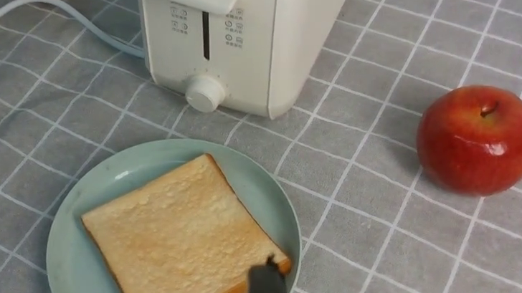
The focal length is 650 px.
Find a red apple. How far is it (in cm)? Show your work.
Pixel: (477, 136)
Opposite edges: (474, 194), (481, 85)
Apparent size = sqrt((481 - 474)**2 + (194 - 85)**2) = 109 px
Physical size ~ 7.8 cm
Distance from the camera = focal length * physical size / apparent size = 650 * 7.8 / 109 = 46.5 cm
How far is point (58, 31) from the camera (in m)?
0.644
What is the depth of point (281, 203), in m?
0.490
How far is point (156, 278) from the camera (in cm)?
44.3
